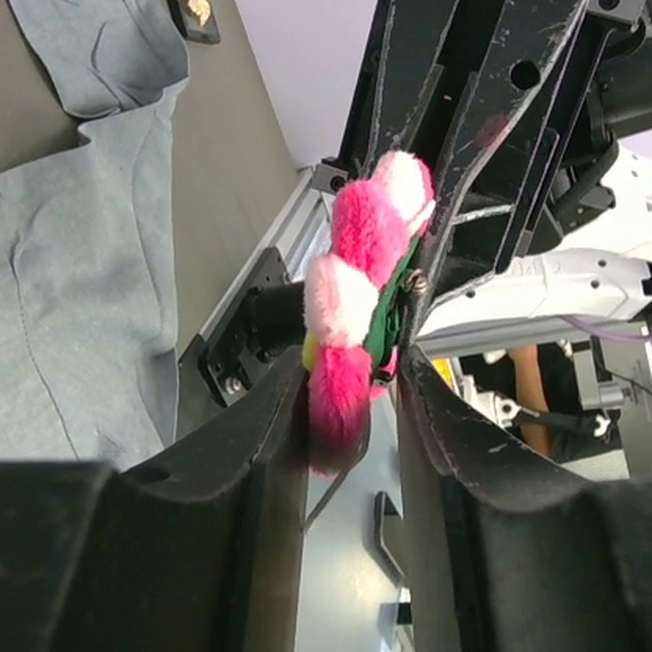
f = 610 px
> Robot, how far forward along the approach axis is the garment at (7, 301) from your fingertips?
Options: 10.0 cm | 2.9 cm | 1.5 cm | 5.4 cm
10.0 cm
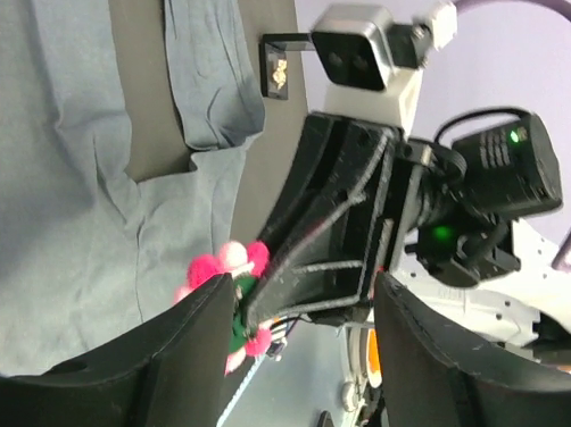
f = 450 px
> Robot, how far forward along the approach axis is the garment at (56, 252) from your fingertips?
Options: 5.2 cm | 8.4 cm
8.4 cm
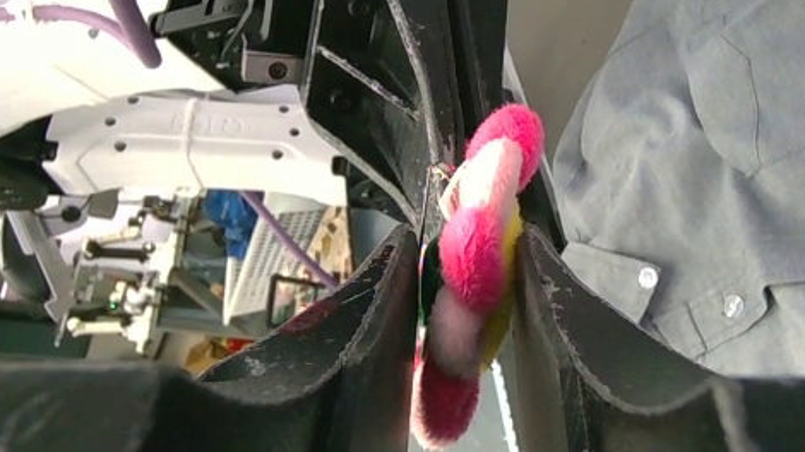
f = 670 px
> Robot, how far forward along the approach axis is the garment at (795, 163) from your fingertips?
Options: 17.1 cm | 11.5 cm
11.5 cm
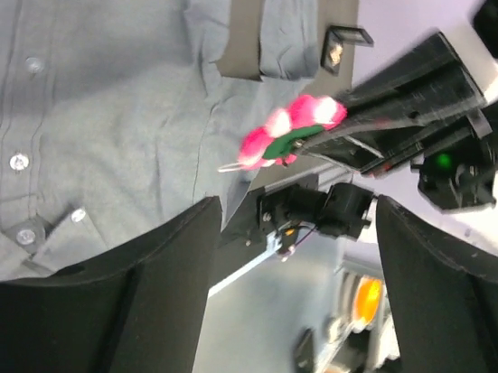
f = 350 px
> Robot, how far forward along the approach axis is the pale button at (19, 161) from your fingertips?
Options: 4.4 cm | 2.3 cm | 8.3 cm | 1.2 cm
8.3 cm
